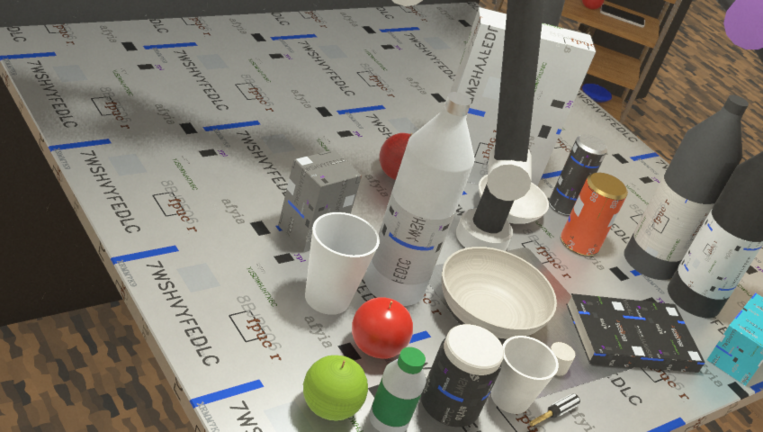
* **estimated depth of the screwdriver at x=559, y=409:** 1.22 metres
* **nearer the camera, the bottle at x=687, y=192 or the spot at pixel x=73, y=267:** the bottle at x=687, y=192
* **farther from viewpoint the spot at pixel x=685, y=310 vs the spot at pixel x=382, y=391:** the spot at pixel x=685, y=310
* **camera-nearest of the spot at pixel x=572, y=67 and the spot at pixel x=713, y=424:** the spot at pixel x=572, y=67
* **the spot at pixel x=496, y=99/the spot at pixel x=430, y=237 closer to camera:** the spot at pixel x=430, y=237
